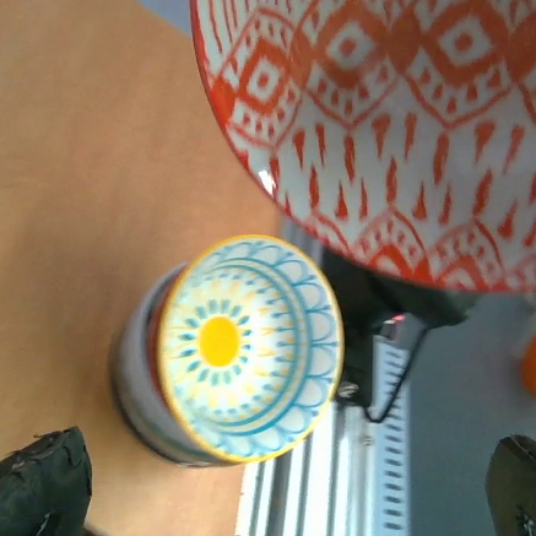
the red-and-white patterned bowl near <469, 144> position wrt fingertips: right: 0.049 metres, up: 0.051 metres and forward: 0.066 metres
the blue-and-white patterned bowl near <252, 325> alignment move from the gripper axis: left: 0.025 metres and down: 0.083 metres
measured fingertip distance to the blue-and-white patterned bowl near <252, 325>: 0.214 metres
